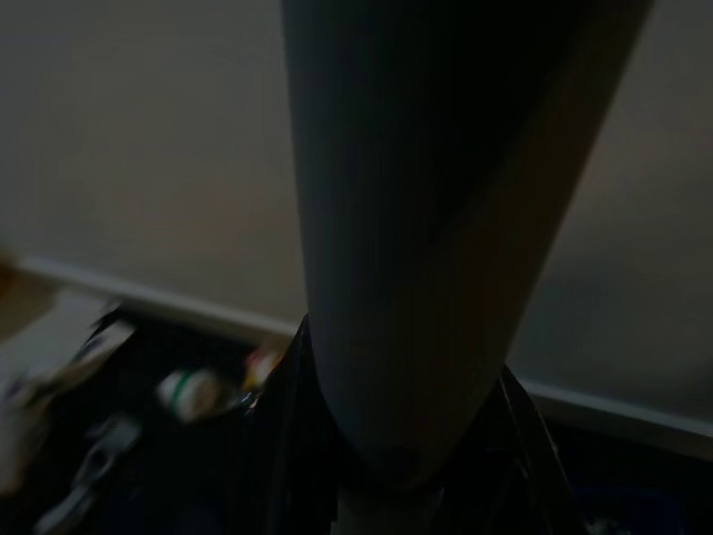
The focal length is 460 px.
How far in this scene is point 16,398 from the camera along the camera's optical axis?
801 millimetres

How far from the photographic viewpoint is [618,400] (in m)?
0.672

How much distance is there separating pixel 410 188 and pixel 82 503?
0.927 meters

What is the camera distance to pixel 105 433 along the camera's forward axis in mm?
812

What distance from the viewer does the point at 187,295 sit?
857 mm

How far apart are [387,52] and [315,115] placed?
10 millimetres

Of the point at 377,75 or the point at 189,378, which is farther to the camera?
the point at 189,378

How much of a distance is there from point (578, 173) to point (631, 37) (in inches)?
0.56

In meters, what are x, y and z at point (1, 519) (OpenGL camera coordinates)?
(-0.594, -0.418, -0.747)

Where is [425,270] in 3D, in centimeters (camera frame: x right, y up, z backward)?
(0.8, 0.0, -5.3)

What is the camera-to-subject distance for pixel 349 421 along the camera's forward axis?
0.064 m

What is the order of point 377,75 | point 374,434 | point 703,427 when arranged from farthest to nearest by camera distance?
point 703,427 → point 374,434 → point 377,75

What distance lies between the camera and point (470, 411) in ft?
0.214

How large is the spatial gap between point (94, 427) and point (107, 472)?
3.80 inches

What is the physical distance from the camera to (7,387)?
2.635 feet

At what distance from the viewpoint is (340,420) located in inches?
2.55

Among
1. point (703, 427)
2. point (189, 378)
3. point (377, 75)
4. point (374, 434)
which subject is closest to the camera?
point (377, 75)

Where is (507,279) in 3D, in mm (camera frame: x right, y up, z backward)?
(19, -1, -56)

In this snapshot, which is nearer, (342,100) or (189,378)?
(342,100)

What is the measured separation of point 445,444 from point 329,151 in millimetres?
45

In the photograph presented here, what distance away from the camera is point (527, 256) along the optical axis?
0.056m

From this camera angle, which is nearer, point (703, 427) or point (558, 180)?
point (558, 180)

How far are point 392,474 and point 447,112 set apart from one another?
2.08 inches
